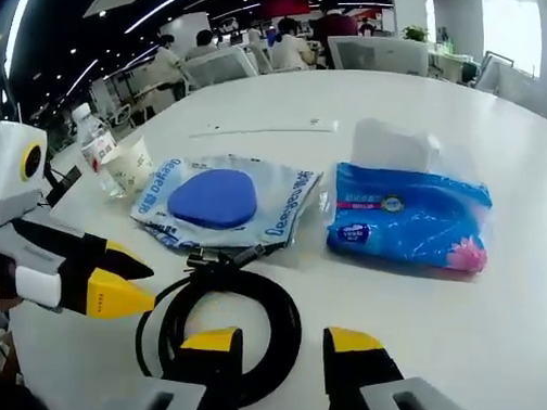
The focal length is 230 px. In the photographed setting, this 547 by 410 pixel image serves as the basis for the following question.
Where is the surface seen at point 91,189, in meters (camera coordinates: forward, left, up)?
(0.431, 0.441, 0.051)

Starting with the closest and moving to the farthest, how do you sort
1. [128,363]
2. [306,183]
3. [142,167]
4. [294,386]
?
[294,386] < [128,363] < [306,183] < [142,167]

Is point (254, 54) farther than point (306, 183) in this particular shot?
Yes

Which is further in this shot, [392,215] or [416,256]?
[392,215]

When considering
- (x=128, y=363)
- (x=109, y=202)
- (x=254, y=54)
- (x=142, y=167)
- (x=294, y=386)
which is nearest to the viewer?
(x=294, y=386)

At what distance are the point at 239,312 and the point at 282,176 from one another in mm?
153

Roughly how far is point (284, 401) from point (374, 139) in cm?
18.5

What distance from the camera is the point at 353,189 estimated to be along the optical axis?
0.183 metres

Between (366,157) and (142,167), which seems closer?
(366,157)

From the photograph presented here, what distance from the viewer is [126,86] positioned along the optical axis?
3.671m

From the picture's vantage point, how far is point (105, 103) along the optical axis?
3627 millimetres

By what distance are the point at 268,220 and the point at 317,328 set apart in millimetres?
107

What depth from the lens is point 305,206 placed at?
0.706 feet

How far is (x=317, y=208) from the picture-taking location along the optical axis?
22.1 cm

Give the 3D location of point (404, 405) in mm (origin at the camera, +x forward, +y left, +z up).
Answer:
(41, -40, -59)

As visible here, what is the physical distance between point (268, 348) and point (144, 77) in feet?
16.366

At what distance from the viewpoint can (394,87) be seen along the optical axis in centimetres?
52.2

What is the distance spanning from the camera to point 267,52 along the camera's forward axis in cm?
207.2

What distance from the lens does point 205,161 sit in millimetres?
300

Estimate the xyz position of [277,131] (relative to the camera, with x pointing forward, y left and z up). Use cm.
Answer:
(37.6, -0.6, 12.4)

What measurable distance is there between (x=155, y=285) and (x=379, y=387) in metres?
0.202

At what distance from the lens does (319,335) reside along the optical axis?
0.131 meters

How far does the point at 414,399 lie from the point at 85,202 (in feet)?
1.921
